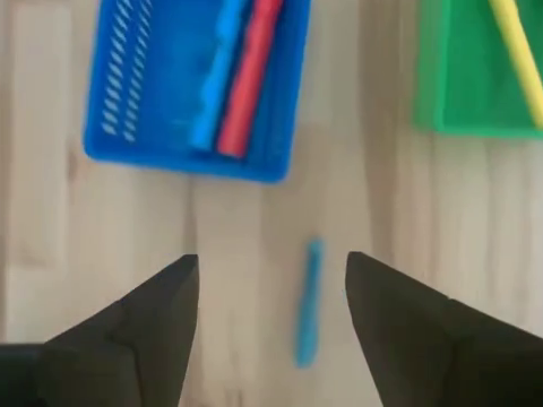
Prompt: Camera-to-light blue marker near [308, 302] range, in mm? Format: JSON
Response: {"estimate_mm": 258}

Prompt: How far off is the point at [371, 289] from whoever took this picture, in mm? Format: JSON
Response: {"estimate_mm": 90}

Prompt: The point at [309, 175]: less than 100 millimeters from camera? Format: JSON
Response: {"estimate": false}

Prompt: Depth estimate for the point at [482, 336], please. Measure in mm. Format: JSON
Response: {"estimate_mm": 63}

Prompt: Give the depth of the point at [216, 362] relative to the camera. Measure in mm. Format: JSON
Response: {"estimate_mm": 259}

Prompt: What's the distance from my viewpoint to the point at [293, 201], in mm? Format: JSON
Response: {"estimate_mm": 260}

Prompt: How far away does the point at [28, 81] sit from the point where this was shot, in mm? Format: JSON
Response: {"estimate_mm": 249}

